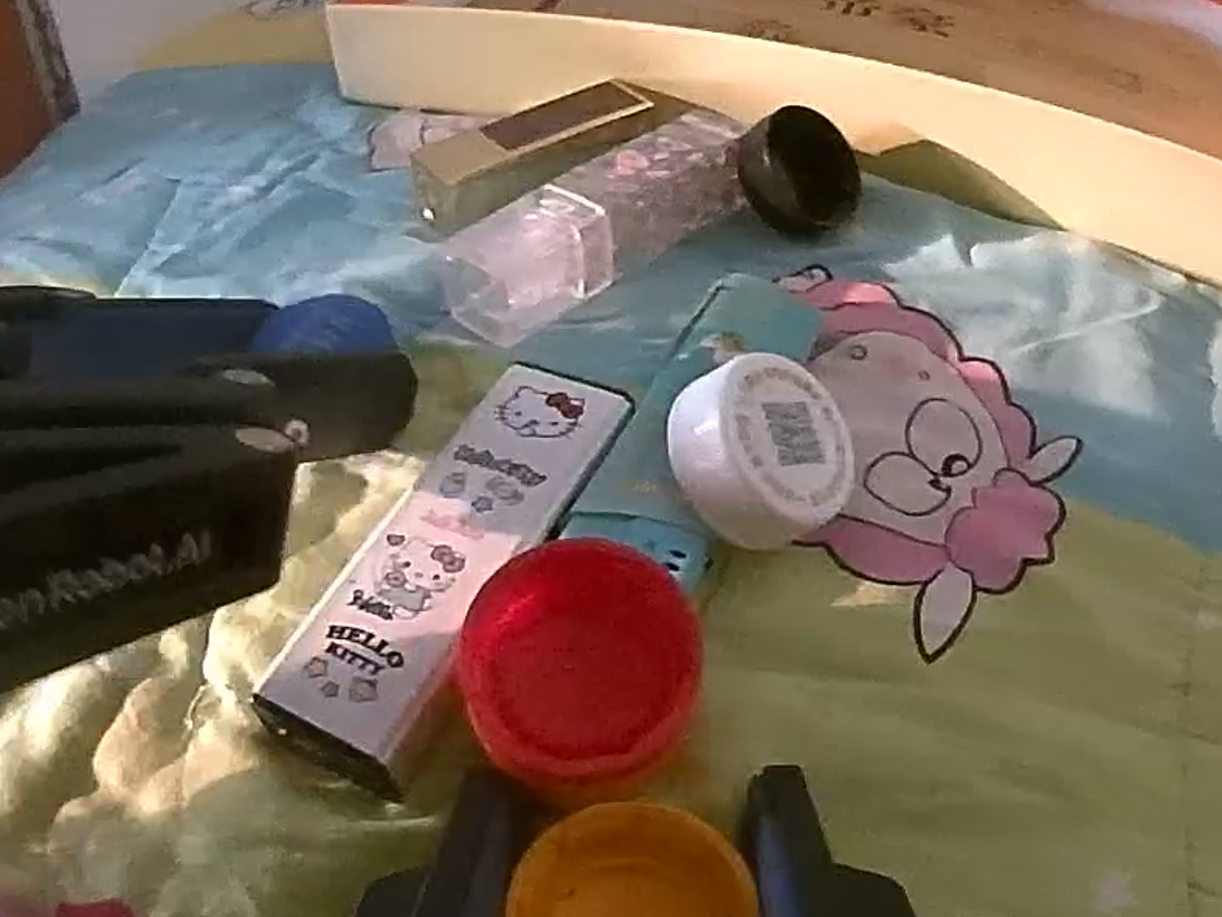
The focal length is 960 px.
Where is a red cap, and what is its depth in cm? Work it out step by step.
Position in the image: (576, 660)
Opposite edges: (578, 539), (578, 790)
Apparent span = 790 - 539 = 251 px
True span ≈ 3.2 cm
Depth = focal length * true span / apparent span = 960 * 3.2 / 251 = 12.2 cm
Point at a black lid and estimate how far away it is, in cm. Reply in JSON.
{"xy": [799, 169], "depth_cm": 20.2}
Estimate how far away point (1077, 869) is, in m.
0.12
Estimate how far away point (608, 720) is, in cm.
11.6
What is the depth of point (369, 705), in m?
0.13
